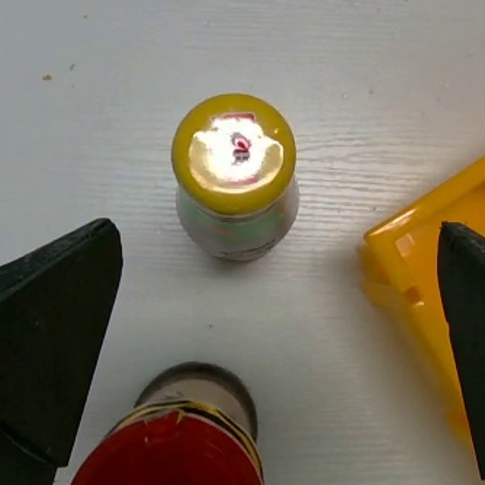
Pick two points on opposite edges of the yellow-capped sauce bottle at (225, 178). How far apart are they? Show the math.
Physical span ≈ 3.0 cm
Edges: (177, 181), (293, 174)
Span in pixels = sqrt((293 - 177)^2 + (181 - 174)^2) = 116 px
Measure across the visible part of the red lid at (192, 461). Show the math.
Physical span ≈ 5.4 cm
Edges: (86, 461), (253, 461)
Span in pixels = 253 - 86 = 167 px
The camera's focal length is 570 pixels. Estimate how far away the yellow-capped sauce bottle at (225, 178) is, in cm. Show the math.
Depth = focal length * physical span / span in pixels = 570 * 3.0 / 116 = 14.7 cm
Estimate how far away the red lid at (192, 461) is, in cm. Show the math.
Depth = focal length * physical span / span in pixels = 570 * 5.4 / 167 = 18.4 cm
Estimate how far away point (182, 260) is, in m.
0.326
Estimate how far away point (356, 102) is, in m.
0.352
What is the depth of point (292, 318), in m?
0.326
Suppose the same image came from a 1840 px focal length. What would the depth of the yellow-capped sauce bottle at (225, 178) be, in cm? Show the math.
Depth = focal length * physical span / span in pixels = 1840 * 3.0 / 116 = 47.6 cm
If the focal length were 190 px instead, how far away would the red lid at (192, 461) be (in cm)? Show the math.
Depth = focal length * physical span / span in pixels = 190 * 5.4 / 167 = 6.1 cm
